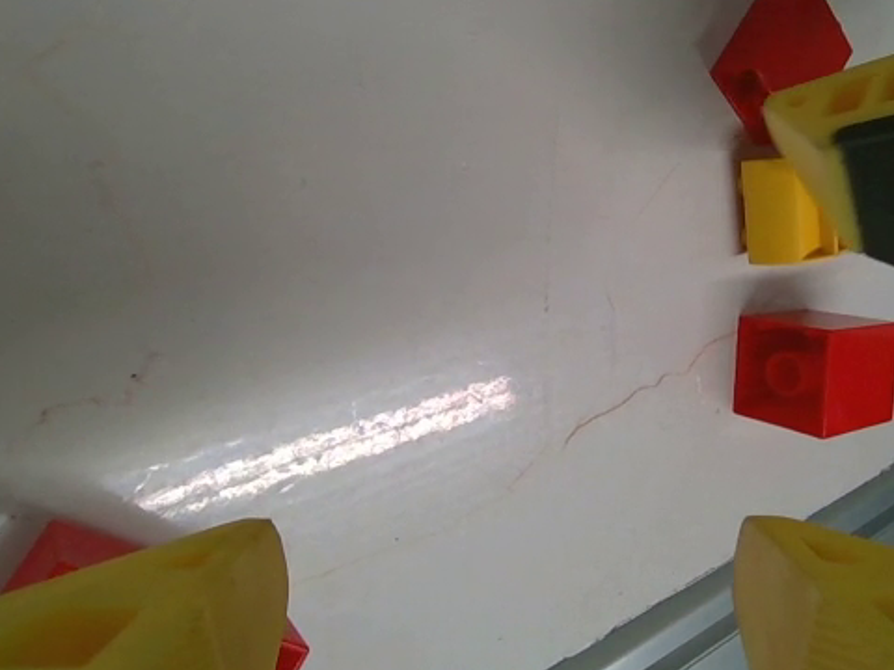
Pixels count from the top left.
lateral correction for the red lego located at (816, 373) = Right.
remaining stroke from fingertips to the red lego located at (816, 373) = 4 in.
